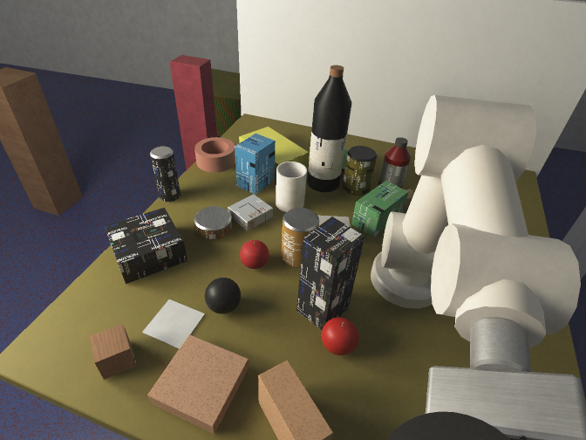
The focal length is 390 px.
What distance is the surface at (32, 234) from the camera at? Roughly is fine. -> About 2.19 m
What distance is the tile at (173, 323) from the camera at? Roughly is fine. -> About 0.71 m
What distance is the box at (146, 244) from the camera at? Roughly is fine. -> About 0.77 m
